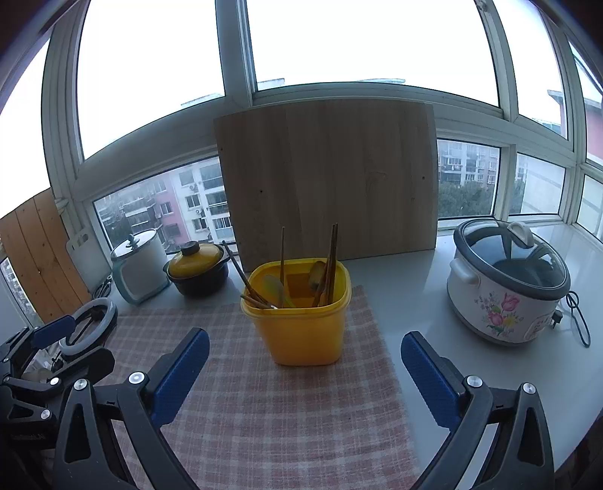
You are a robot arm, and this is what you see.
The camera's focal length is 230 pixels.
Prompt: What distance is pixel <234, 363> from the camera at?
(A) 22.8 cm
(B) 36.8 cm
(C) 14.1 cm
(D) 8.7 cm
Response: B

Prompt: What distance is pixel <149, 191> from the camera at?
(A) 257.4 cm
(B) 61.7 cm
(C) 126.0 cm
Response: B

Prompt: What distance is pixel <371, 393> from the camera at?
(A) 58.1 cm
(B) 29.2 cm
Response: B

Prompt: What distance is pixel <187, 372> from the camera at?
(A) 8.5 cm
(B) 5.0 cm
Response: A

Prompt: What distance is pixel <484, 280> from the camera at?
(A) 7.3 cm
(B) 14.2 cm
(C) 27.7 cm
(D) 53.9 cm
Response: C

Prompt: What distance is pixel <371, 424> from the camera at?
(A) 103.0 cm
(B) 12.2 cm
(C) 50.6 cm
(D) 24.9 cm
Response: D

